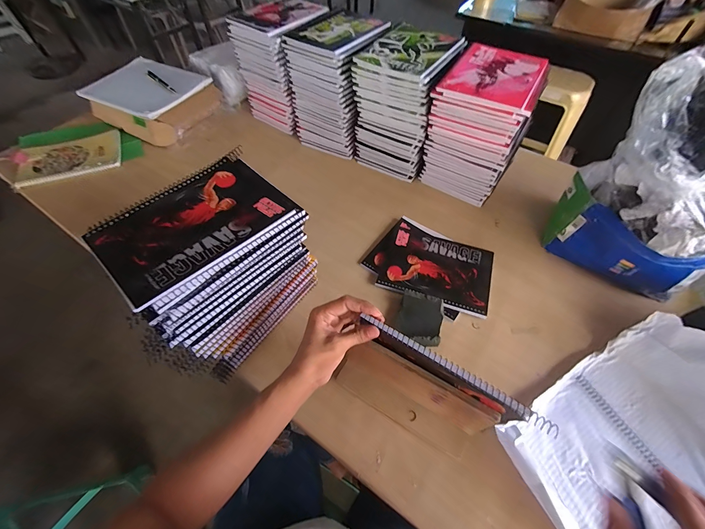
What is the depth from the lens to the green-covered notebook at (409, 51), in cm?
61.1
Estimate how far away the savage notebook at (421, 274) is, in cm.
56.5
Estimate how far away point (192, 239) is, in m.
0.358
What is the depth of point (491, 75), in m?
0.551
